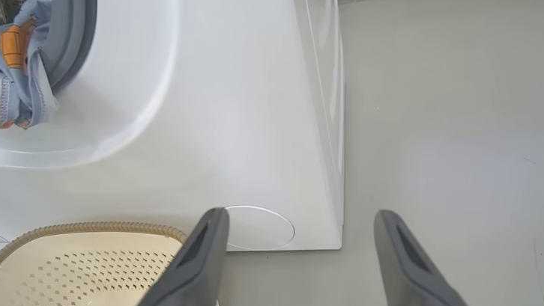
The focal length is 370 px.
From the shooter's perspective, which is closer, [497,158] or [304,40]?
[304,40]

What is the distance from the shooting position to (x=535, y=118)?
1.773 feet

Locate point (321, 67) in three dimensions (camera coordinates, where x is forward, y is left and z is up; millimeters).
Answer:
(311, -42, 72)

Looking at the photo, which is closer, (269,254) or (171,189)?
(171,189)

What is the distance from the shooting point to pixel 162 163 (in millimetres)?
372

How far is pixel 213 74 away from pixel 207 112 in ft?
0.13

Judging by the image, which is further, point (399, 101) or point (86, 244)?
point (399, 101)

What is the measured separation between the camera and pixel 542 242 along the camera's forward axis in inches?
16.39

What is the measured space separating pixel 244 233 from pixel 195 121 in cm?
19.1

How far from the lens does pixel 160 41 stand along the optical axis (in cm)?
28.6

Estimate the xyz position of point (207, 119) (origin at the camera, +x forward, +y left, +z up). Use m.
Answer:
(0.319, 0.054, 0.029)

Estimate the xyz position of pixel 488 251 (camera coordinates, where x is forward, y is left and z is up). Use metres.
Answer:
(0.428, -0.263, -0.119)

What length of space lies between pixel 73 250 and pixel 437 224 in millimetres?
472

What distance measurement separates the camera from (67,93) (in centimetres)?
34.5

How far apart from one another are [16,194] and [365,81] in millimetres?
586

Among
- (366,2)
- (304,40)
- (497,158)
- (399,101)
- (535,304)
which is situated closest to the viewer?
(304,40)

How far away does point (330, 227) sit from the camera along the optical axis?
16.81 inches

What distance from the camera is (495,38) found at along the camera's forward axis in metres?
0.69

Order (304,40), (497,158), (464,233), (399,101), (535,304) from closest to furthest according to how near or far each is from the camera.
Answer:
(304,40)
(535,304)
(464,233)
(497,158)
(399,101)

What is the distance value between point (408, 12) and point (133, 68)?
28.83 inches

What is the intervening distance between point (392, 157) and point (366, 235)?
142mm

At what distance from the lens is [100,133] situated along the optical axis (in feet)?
1.23

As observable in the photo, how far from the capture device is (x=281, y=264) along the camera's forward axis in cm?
49.0
